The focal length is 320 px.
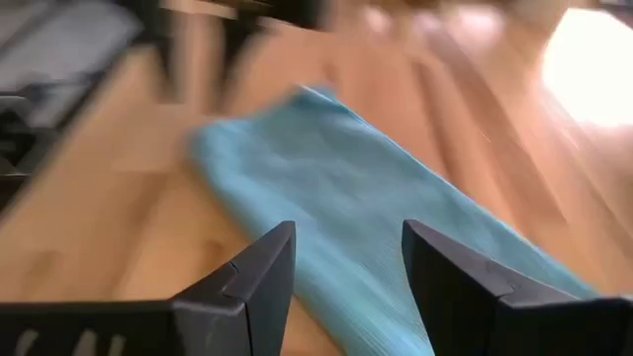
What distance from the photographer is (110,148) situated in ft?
0.87

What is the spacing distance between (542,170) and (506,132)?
52mm

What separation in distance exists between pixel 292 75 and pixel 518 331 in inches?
13.23

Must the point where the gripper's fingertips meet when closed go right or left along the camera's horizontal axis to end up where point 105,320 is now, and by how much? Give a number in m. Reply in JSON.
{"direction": "left", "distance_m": 0.035}

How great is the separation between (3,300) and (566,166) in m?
0.42

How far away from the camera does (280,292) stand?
8.2 centimetres

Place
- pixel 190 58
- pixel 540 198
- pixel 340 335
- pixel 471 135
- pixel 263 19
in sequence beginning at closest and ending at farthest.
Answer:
pixel 340 335
pixel 263 19
pixel 540 198
pixel 471 135
pixel 190 58

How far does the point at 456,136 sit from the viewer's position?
302 mm

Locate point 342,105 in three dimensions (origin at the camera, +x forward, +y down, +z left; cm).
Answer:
(31.3, -7.2, -2.1)

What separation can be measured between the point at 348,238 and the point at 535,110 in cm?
26.3

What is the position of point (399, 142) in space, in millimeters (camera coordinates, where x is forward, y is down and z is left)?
(292, -33, -71)

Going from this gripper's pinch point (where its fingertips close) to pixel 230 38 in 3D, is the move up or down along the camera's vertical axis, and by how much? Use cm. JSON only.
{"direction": "up", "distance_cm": 11.8}

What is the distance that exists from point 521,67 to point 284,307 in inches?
17.16

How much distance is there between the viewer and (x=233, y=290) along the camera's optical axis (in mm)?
61

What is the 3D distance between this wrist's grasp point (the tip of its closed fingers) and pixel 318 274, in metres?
0.11

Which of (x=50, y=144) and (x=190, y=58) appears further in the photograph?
(x=190, y=58)

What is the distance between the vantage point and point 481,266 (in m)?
0.07

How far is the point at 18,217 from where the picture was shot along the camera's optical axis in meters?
0.22

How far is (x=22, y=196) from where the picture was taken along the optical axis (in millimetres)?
228

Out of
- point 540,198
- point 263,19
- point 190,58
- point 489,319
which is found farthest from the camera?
point 190,58

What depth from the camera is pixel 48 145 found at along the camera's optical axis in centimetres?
26.1

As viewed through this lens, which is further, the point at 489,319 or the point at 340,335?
the point at 340,335

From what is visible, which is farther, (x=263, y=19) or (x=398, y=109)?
(x=398, y=109)

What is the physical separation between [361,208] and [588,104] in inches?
11.89

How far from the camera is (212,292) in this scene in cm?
6.0

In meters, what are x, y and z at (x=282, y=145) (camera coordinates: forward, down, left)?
(0.280, -0.029, 0.034)

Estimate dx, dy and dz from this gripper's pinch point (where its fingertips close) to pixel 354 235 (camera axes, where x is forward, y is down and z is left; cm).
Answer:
(11.7, 2.1, -1.3)
